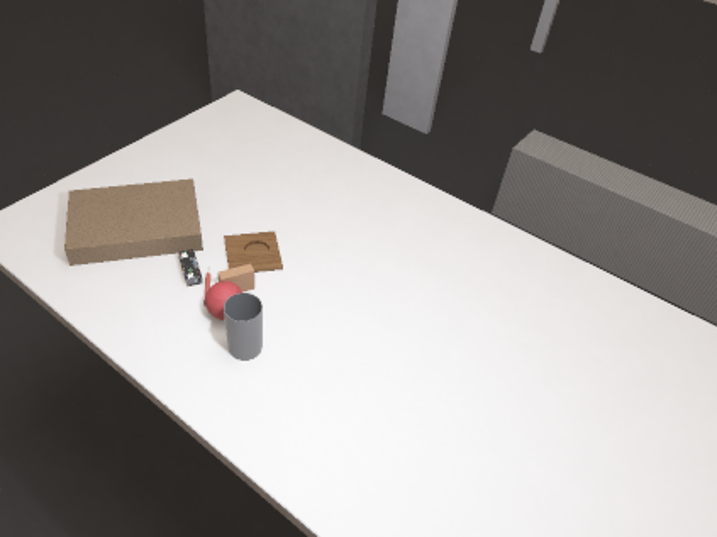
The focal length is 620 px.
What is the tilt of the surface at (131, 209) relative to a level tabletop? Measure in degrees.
0

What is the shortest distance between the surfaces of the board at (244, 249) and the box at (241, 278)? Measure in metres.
0.023

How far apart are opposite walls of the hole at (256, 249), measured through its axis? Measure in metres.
0.049

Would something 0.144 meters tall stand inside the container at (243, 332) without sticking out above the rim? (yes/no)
No

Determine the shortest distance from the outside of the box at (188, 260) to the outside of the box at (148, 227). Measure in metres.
0.017

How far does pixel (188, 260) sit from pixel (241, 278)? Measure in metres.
0.116

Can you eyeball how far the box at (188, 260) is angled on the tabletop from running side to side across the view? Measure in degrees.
67

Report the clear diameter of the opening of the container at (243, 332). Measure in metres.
0.058

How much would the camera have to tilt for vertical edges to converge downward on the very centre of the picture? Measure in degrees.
46

